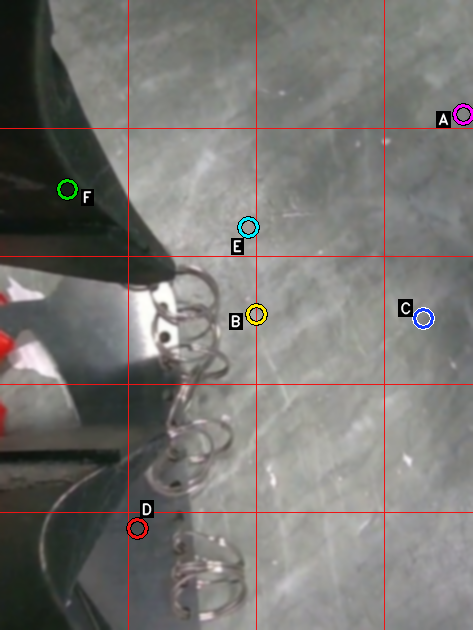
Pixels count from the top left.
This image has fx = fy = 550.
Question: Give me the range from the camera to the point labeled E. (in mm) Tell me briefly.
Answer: 208 millimeters or so.

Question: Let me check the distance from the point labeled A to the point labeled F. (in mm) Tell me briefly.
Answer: Best guess: 193 millimeters.

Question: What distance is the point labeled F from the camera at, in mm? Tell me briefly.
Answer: Roughly 81 millimeters.

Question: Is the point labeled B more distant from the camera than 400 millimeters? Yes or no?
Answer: no

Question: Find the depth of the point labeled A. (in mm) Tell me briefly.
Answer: Estimated at 225 millimeters.

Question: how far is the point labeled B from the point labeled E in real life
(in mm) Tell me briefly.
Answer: Close to 33 millimeters.

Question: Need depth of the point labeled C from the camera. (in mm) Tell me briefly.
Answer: Maybe 200 millimeters.

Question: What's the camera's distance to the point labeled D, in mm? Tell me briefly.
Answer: I'd say 175 millimeters.

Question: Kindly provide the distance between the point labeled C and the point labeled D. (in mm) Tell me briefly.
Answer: Roughly 124 millimeters.

